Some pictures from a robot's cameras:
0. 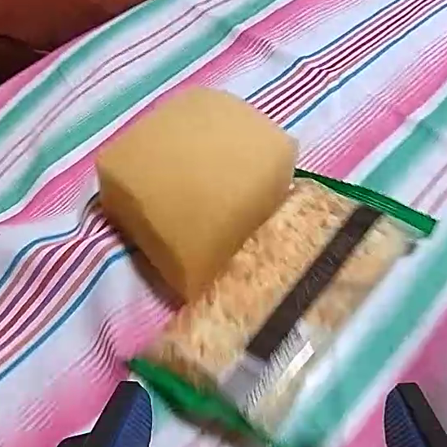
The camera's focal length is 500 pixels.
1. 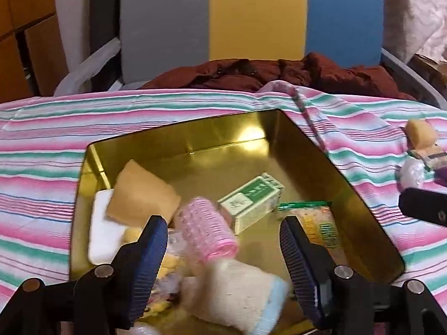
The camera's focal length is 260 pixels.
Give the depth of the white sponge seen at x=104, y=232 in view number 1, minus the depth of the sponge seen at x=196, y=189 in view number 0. 6.4 centimeters.
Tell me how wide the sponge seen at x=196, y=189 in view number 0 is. Approximately 7.1 centimeters.
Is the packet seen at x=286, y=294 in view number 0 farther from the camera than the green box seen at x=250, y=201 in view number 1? No.
